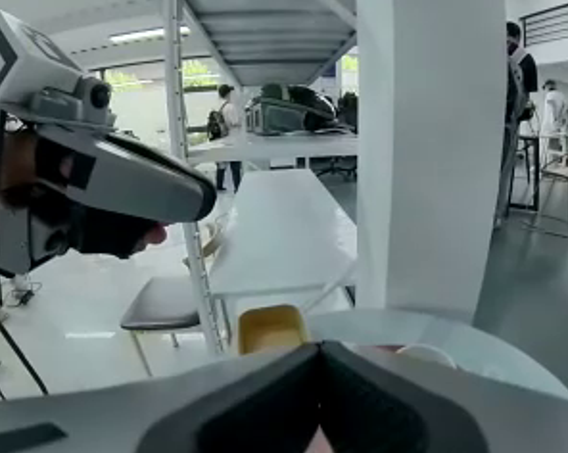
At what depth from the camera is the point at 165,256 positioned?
8.310 ft

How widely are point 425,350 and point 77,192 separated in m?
0.430

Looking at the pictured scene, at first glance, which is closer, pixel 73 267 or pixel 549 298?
pixel 549 298

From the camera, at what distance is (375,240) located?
603mm

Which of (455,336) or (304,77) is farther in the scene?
(304,77)

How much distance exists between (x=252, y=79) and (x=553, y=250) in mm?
2586

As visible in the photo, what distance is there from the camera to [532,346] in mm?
984

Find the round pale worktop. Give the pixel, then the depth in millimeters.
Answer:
(488, 346), 426 millimeters

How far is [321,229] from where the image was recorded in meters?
1.304

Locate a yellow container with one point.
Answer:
(271, 327)

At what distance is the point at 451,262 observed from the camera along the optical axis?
1.813 feet

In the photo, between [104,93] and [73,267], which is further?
[73,267]

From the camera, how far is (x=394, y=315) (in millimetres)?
550

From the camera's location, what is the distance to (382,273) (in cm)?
57.2

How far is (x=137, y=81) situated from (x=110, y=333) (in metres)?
4.833

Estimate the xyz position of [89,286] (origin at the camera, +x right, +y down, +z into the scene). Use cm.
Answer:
(-150.5, 48.6, 205.8)

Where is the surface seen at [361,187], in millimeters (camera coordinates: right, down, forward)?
(186, -93, 672)

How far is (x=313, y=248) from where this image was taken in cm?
113.5

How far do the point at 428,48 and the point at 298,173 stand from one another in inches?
80.68

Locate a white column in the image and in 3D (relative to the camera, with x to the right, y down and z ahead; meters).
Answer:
[423,25], at (0.233, -0.343, 0.390)
